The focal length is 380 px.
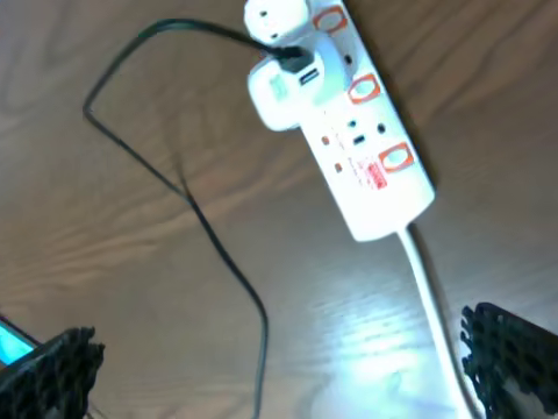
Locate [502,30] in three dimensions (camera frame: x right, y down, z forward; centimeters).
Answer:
(14.9, -11.9, 25.4)

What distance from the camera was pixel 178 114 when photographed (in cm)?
36.1

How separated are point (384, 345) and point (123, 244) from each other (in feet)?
0.961

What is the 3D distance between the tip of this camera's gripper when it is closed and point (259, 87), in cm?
20.6

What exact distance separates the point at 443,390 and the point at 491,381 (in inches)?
10.57

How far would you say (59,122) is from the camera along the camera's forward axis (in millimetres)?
425

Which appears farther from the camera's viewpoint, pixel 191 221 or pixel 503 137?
pixel 191 221

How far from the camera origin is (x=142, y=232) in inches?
16.05

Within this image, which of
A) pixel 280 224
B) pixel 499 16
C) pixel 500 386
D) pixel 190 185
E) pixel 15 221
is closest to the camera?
pixel 500 386

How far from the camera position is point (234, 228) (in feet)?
1.185

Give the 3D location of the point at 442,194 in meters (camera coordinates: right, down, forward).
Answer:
(0.122, -0.011, 0.287)

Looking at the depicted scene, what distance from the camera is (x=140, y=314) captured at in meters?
0.434

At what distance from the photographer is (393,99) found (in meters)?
0.287

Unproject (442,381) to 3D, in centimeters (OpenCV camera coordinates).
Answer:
(13.3, 14.0, 31.3)

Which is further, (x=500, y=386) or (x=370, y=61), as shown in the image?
(x=370, y=61)

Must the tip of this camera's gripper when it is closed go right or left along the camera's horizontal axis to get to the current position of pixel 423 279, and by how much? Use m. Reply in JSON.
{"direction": "right", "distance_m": 0.113}

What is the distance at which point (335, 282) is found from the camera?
0.332m

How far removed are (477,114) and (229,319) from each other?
28.5cm

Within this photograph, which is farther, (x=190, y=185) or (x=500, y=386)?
(x=190, y=185)

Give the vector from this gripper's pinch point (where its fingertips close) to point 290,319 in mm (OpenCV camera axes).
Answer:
(14, 69, 262)

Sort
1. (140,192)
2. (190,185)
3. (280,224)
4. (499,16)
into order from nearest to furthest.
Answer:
1. (499,16)
2. (280,224)
3. (190,185)
4. (140,192)

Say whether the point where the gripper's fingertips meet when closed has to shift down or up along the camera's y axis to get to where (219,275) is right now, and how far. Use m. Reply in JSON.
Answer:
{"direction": "down", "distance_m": 0.032}

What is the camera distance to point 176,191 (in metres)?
0.380

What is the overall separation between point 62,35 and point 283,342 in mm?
401

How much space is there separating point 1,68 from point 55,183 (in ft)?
0.516

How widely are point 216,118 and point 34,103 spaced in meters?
0.256

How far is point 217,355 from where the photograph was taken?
0.400 meters
